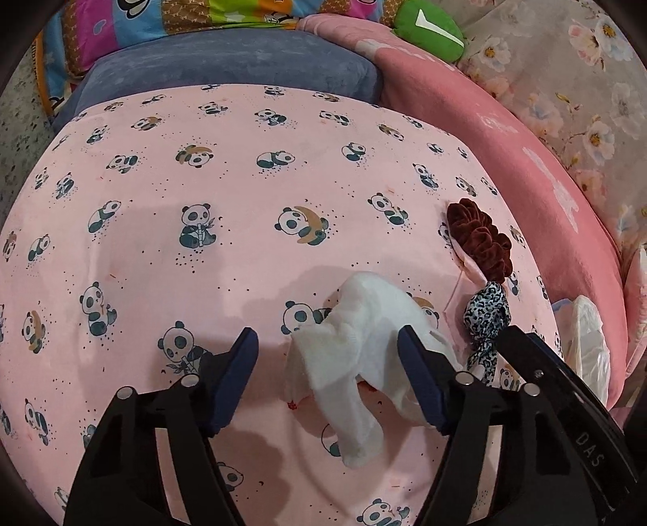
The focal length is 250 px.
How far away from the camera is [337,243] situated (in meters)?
0.166

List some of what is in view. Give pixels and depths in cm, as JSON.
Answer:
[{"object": "crumpled white tissue", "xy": [363, 356], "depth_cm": 10.1}, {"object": "pink panda-print cloth", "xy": [202, 283], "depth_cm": 12.7}]

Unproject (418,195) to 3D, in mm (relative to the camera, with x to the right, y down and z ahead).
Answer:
(85, -67, 220)

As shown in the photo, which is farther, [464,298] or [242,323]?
[464,298]

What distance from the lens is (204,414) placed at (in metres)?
0.059

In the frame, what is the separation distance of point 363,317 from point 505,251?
0.182 metres

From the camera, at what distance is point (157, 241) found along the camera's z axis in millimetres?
129

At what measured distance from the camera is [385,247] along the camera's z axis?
0.576 ft

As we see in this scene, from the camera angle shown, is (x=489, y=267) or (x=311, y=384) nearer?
(x=311, y=384)

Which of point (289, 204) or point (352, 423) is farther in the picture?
point (289, 204)

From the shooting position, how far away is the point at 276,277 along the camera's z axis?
5.62 inches

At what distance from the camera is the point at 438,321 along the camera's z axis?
0.161m

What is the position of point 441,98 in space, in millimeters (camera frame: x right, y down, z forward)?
(238, -355, 402)

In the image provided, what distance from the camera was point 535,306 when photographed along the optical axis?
209mm

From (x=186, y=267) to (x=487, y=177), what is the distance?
0.409 m

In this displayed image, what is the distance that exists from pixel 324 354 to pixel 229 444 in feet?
0.243

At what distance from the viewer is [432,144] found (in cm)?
29.2

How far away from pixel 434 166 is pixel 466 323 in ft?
0.621
